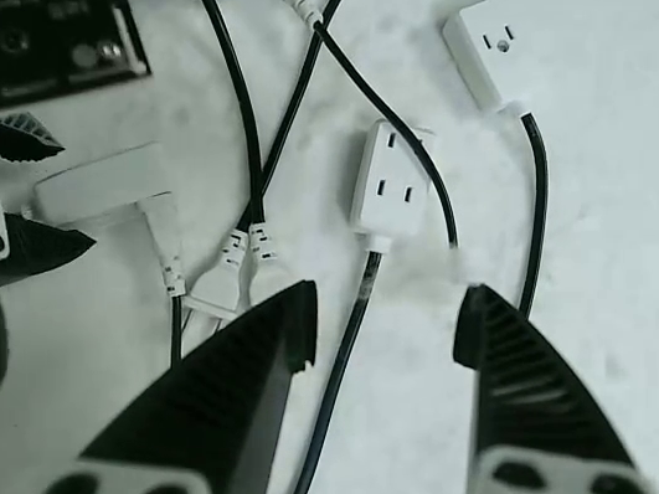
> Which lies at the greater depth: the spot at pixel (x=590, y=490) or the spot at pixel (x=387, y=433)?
As for the spot at pixel (x=590, y=490) and the spot at pixel (x=387, y=433), the farther away is the spot at pixel (x=387, y=433).
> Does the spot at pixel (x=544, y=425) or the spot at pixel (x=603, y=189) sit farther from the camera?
Between the spot at pixel (x=544, y=425) and the spot at pixel (x=603, y=189), the object deeper in the scene is the spot at pixel (x=603, y=189).
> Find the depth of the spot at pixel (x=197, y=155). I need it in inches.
In camera coordinates, the spot at pixel (x=197, y=155) has a depth of 9.8 in.
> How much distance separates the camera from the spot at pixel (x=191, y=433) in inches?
The spot at pixel (x=191, y=433) lies at roughly 3.5 in from the camera.
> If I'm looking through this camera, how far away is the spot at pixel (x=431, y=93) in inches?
Seen from the camera, the spot at pixel (x=431, y=93) lies at a depth of 10.5 in.
